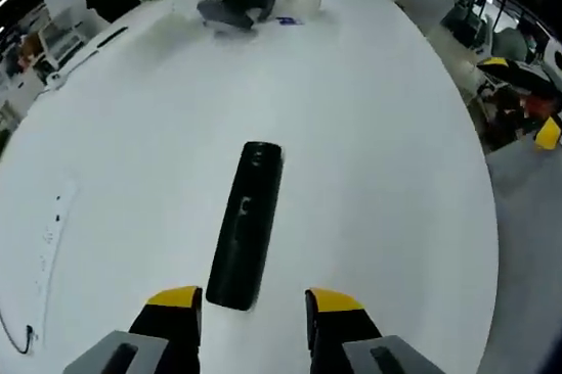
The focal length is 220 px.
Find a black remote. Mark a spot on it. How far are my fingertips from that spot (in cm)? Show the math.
Where the fingertips would meet: pixel (252, 263), depth ≈ 12.4 cm
Black remote: pixel (240, 258), depth ≈ 16.9 cm
Ahead = object depth - fingertip depth = 16.9 - 12.4 = 4.5 cm
Right of the fingertips ≈ -1.1 cm
Down from the fingertips ≈ 1.3 cm
Distance = √(ahead² + right² + down²) = √(4.5² + (-1.1)² + 1.3²) = 4.8 cm
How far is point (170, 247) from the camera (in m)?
0.19
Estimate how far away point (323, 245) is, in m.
0.18
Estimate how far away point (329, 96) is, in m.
0.26
